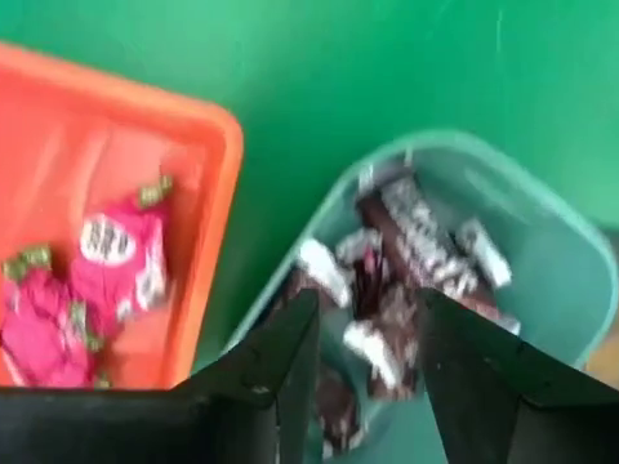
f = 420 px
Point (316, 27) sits 6 inches from the camera.
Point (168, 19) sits 6 inches from the camera.
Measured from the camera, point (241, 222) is 7 inches away.
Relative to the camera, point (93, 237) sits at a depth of 6 inches.
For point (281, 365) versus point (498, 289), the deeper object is point (498, 289).
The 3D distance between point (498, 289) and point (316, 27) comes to 5 inches.
